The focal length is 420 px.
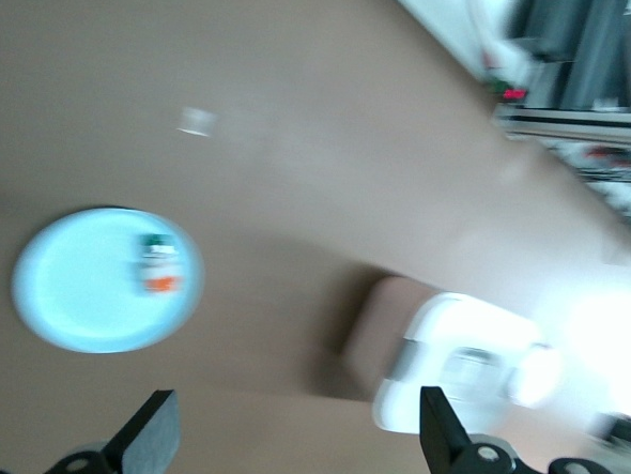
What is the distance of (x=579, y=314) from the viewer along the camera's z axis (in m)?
1.170

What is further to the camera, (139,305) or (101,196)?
(139,305)

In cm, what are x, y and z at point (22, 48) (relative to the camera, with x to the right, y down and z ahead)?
(-28.4, -18.3, 40.9)

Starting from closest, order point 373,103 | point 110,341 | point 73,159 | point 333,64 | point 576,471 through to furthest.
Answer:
point 576,471 → point 73,159 → point 110,341 → point 333,64 → point 373,103

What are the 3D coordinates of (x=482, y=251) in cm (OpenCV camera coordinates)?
(35.2, 3.2, 85.8)

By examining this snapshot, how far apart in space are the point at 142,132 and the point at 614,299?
142.0cm

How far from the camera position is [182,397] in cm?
60.6

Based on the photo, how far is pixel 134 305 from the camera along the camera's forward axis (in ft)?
1.745

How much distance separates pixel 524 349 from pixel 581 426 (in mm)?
1010

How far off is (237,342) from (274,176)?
0.842 ft

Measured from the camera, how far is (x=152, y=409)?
0.436ft

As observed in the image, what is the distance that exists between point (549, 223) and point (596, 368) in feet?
2.420

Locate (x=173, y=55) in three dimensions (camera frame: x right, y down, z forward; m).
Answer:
(-0.161, -0.206, 0.474)

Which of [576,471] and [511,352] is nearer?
[576,471]

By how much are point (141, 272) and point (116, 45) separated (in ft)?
0.833

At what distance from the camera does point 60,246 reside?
0.470m

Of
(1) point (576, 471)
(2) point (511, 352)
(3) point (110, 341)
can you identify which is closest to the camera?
(1) point (576, 471)

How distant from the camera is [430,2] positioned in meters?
0.611

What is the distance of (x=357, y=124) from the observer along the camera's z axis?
62.0cm

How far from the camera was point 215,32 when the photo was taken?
48.8 centimetres

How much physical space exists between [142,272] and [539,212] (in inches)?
32.81

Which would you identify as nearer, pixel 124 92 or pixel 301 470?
pixel 124 92

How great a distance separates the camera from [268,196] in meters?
0.584
